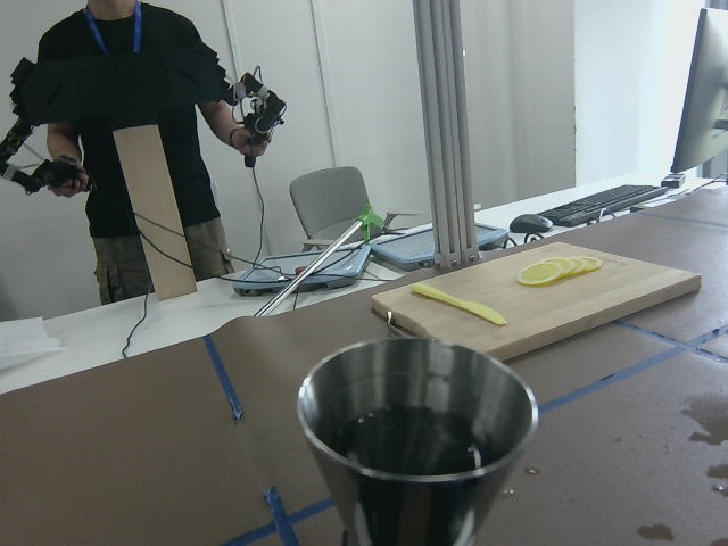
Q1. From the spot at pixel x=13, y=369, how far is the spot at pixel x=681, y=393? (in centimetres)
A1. 107.8 centimetres

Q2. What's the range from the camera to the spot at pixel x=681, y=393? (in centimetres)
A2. 43.3 centimetres

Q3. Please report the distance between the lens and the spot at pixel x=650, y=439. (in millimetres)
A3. 387 millimetres

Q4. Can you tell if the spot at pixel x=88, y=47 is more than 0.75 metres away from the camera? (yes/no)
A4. yes

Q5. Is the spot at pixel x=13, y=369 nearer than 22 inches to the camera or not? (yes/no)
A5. no

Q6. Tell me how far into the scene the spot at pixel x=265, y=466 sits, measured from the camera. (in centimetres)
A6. 42.4 centimetres

